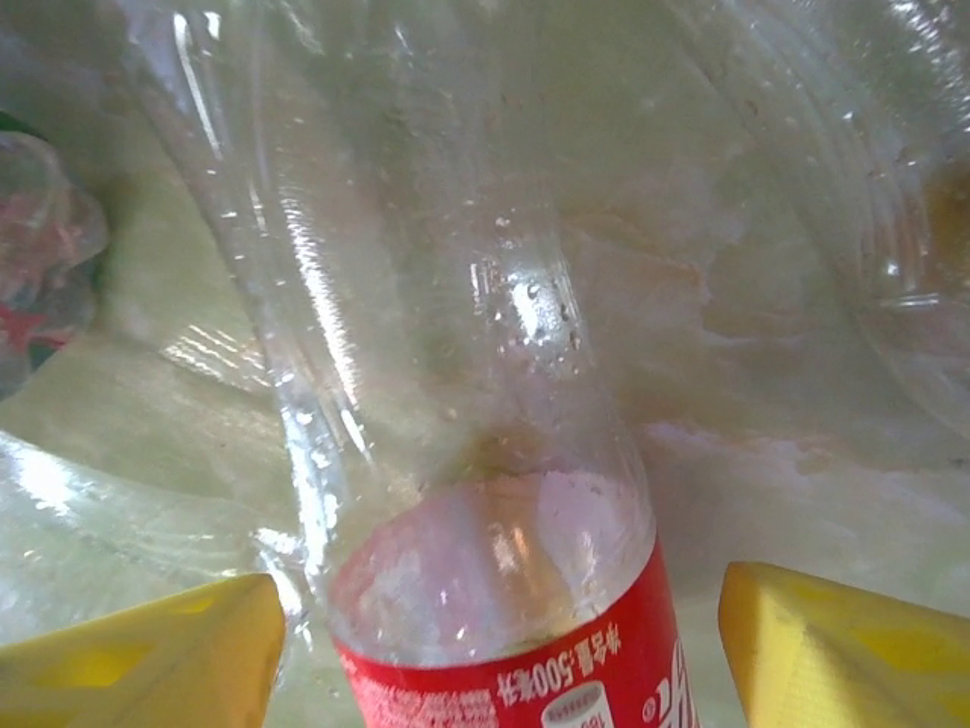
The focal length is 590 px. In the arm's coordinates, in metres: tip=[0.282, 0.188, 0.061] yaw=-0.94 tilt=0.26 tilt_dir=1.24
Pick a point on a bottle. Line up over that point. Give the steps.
Bottle: at (366, 170)
Going straight down, the gripper lands at: (500, 596)
Gap right in the picture ≈ -0.034 m
Gap up in the picture ≈ 0.069 m
Picture right, in the arm's axes = (cos(yaw), sin(yaw)) = (cos(-0.94), sin(-0.94)) = (0.590, -0.808)
Picture up, in the arm's axes = (-sin(yaw), cos(yaw)) = (0.808, 0.590)
Move = gap right × picture right + gap up × picture up = -0.034 × (0.590, -0.808) + 0.069 × (0.808, 0.590) = (0.036, 0.068) m
Goal = tip + move = (0.282, 0.188) + (0.036, 0.068) = (0.318, 0.256) m
Distance to move = √(0.036² + 0.068²) = 0.077 m
Lined up to begin with (within 0.02 m)? 0.077 ≥ 0.02, so no
